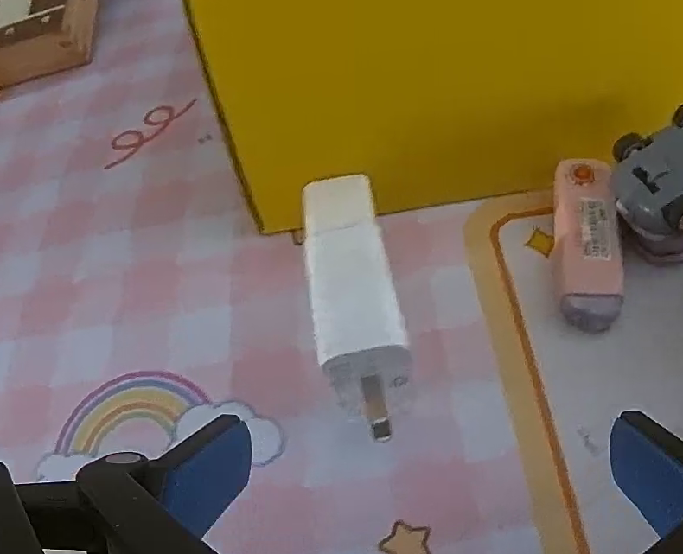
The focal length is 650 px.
<question>What's the depth to the pink eraser near (x=589, y=245)? Roughly is fine.</question>
<answer>~9 inches</answer>
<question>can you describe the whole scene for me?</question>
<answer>a white plug-like object sits on a pink checked surface printed with a rainbow, clouds and a star. behind it is a large yellow object, and off to the right are a pink item with a barcode label and a grey toy with wheels. two gripper fingers with blue pads reach in from the bottom corners.</answer>
<question>Tell me which of the white charger near (x=355, y=297) and the surface at (x=180, y=202) is more distant from the lens.</question>
<answer>The surface at (x=180, y=202)</answer>
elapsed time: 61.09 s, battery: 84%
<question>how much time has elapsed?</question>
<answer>61.09 s have elapsed.</answer>
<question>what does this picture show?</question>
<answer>a white plug-like item lies on a pink and white checked surface in front of a big yellow object, with gripper fingers at the bottom of the view.</answer>
<question>The surface at (x=344, y=85) and the white charger near (x=355, y=297): distance? Roughly is fine.</question>
<answer>~3 inches</answer>
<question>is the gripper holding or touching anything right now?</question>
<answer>no, nothing</answer>
<question>closest to cam between the surface at (x=544, y=505) and the point near (x=501, y=68)?</question>
<answer>The surface at (x=544, y=505)</answer>
